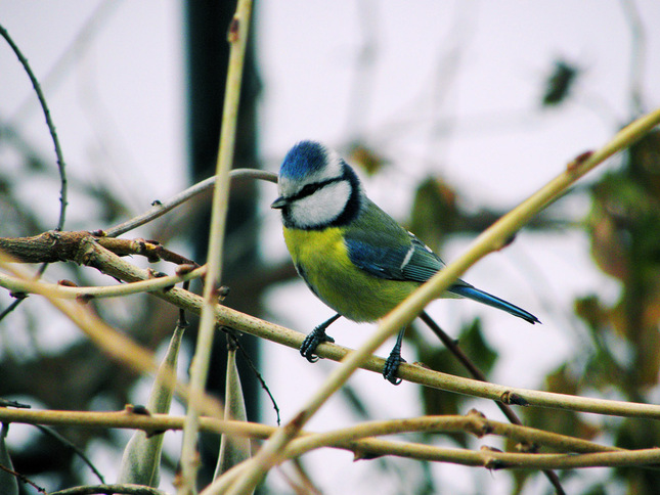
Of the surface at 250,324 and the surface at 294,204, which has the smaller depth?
surface at 250,324
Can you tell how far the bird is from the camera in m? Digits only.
0.33
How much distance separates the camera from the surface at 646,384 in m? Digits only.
0.32
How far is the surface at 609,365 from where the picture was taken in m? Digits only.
0.32
